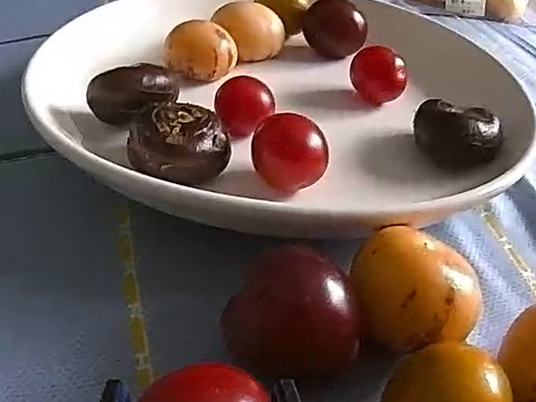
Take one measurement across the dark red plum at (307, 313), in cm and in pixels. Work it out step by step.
Physical size ≈ 3.8 cm
Edge pixels: (222, 313), (360, 313)
Apparent size = 360 - 222 = 138 px
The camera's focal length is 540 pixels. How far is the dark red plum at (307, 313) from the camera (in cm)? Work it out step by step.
Depth = focal length × physical size / apparent size = 540 × 3.8 / 138 = 14.9 cm
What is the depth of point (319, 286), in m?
0.142
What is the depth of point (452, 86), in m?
0.272
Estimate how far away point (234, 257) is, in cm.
19.9
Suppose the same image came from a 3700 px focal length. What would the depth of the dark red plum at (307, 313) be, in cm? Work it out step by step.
Depth = focal length × physical size / apparent size = 3700 × 3.8 / 138 = 101.9 cm
